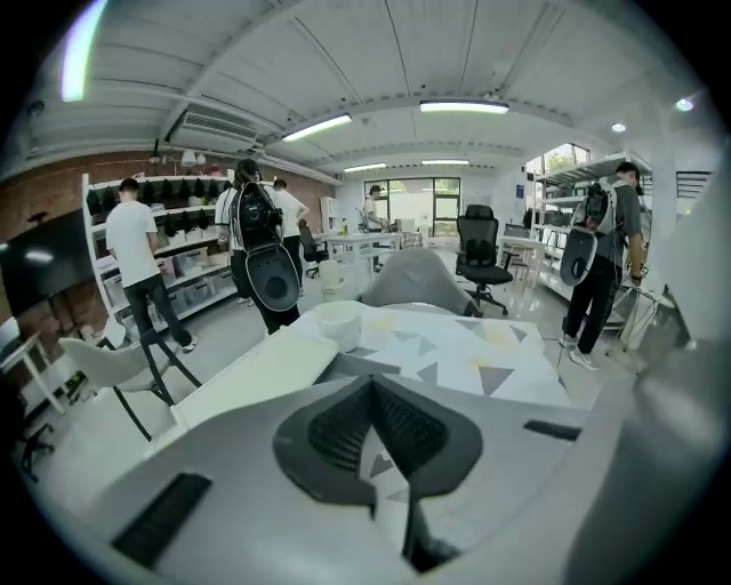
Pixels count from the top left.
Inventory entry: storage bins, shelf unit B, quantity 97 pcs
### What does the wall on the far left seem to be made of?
Brick.

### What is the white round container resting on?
The table with triangle patterns.

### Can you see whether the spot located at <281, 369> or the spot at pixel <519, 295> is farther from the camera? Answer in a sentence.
The farther one is the spot at pixel <519, 295>.

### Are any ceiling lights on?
Yes, several are on.

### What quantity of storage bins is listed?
The listed quantity is 97 pcs.

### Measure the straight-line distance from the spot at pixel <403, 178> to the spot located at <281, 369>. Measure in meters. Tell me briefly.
About 6.09 metres, straight-line.

